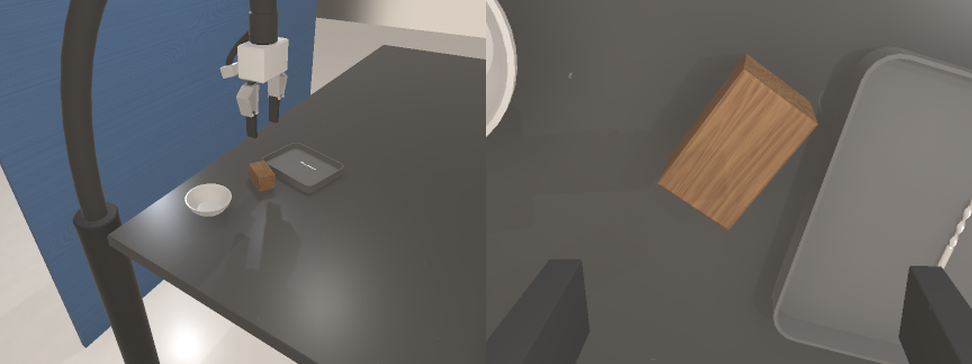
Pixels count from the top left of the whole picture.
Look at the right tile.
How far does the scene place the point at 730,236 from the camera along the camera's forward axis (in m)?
0.274

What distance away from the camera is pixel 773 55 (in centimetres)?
23.1

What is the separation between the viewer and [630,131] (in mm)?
252

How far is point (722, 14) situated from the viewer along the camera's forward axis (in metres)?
0.225

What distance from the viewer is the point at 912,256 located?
0.269m

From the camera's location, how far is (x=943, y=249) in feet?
0.872

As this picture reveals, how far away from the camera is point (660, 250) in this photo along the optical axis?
28.0cm

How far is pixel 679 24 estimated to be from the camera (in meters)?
0.228

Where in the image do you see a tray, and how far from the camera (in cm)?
(926,189), 25.2 cm

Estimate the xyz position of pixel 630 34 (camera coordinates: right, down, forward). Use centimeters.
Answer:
(-4.7, -7.0, 23.1)

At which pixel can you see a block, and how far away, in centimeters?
[738, 143], 20.9 centimeters
